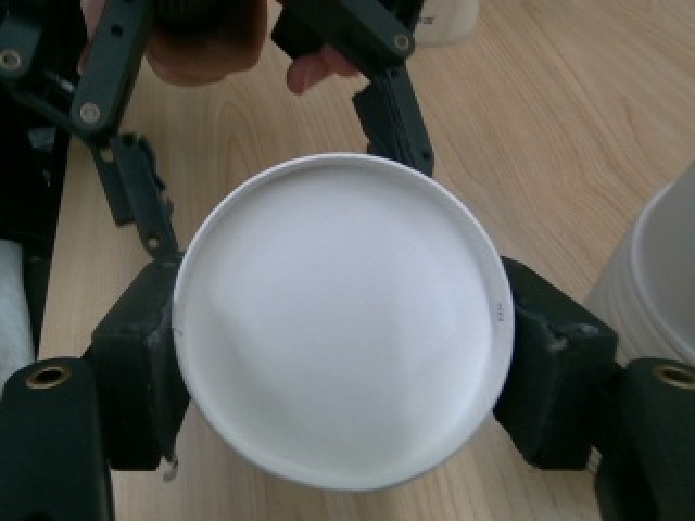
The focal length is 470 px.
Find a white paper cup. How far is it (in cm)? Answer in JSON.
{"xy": [342, 315], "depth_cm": 7.8}
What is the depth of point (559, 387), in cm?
7.1
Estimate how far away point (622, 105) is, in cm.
26.2
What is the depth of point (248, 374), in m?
0.08
